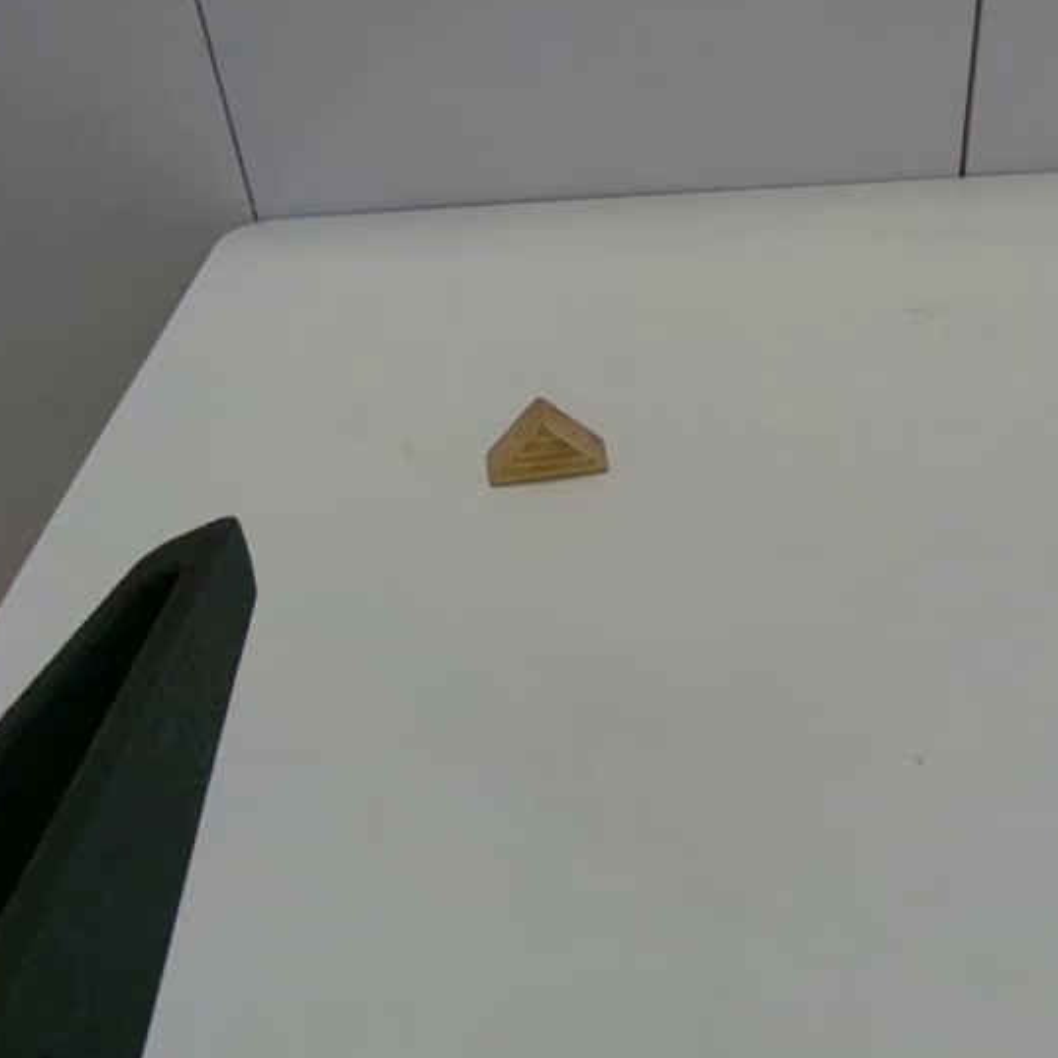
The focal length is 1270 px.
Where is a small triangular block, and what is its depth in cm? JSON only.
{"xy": [551, 447], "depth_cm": 50.1}
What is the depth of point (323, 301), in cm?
63.7
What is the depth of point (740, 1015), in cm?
32.2
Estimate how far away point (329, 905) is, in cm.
35.5
